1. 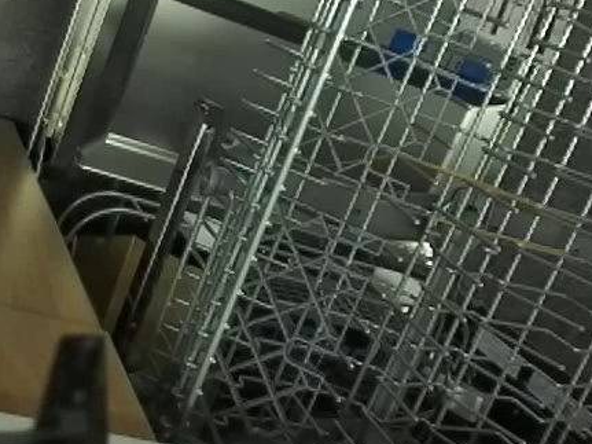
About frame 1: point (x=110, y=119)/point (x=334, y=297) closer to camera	point (x=334, y=297)
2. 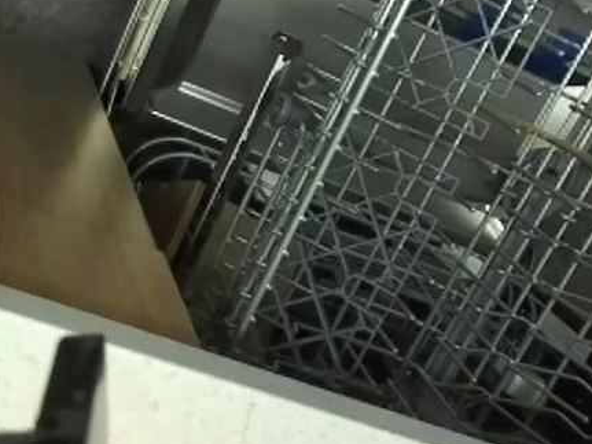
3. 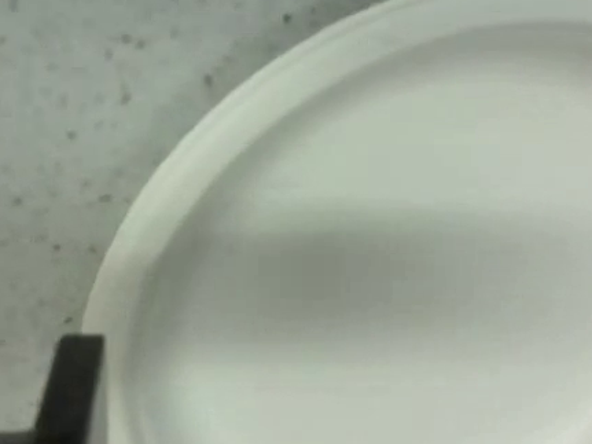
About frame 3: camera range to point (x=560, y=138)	24.0 cm
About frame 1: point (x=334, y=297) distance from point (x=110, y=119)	46.6 cm
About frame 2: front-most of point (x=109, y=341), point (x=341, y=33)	point (x=109, y=341)
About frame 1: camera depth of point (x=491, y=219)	92.5 cm
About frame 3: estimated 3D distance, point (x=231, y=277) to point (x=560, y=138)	8.2 cm
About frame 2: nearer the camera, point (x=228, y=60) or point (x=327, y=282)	point (x=327, y=282)
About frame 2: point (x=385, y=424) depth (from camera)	53.7 cm
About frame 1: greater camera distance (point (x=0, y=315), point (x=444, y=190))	point (x=444, y=190)
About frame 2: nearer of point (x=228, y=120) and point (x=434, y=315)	point (x=434, y=315)
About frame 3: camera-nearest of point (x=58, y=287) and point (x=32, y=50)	point (x=32, y=50)
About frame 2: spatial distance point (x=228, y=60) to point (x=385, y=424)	70.6 cm
